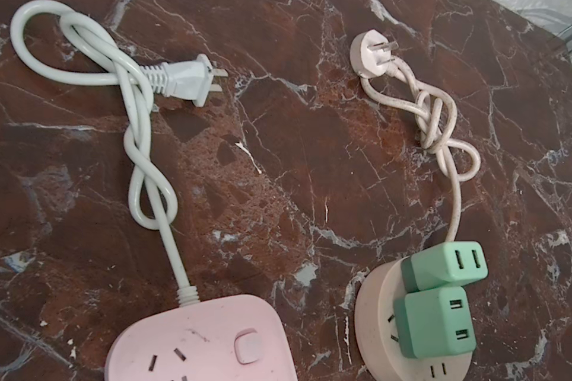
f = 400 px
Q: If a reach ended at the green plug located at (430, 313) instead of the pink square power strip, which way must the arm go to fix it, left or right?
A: left
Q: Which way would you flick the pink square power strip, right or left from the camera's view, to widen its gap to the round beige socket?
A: left
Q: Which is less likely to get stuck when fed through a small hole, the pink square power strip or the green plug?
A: the green plug
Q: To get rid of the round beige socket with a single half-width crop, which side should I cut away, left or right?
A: right
